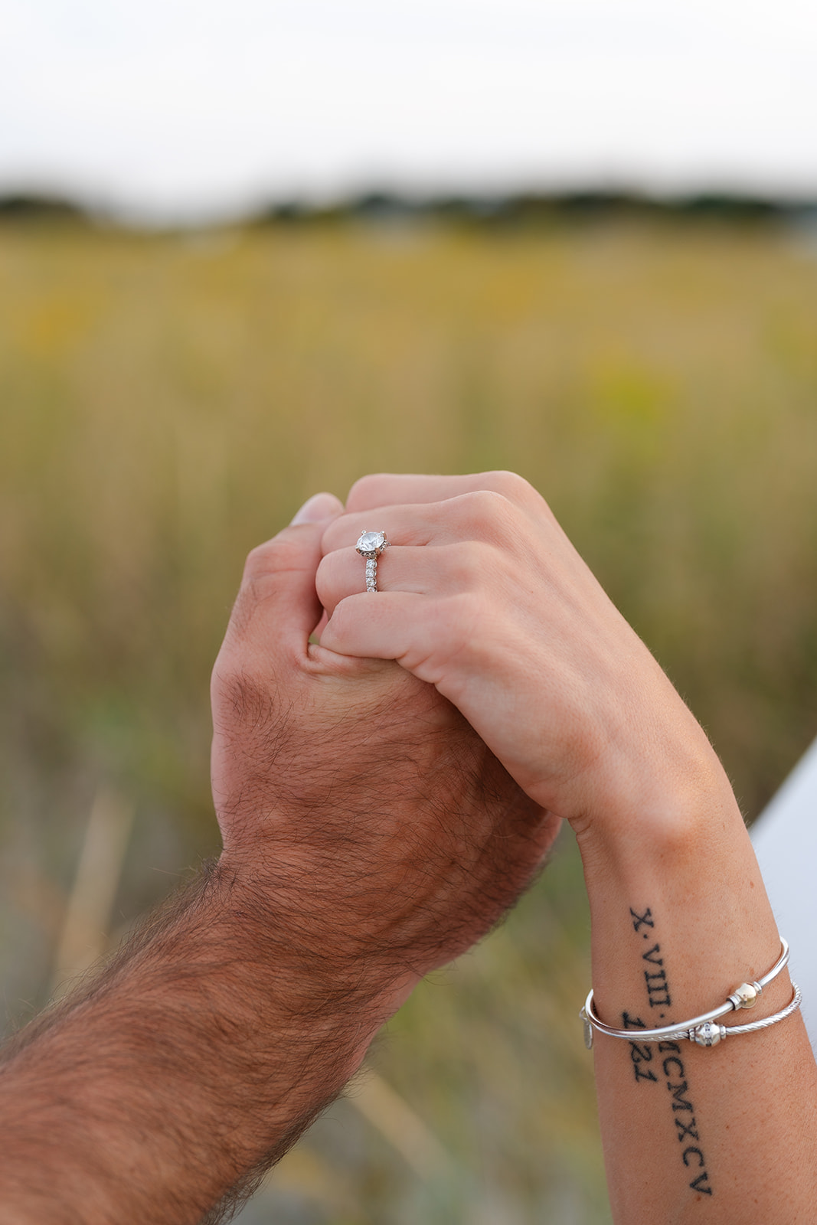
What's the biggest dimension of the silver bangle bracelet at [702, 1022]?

~62 mm

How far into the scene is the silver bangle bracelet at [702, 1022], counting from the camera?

~360 mm

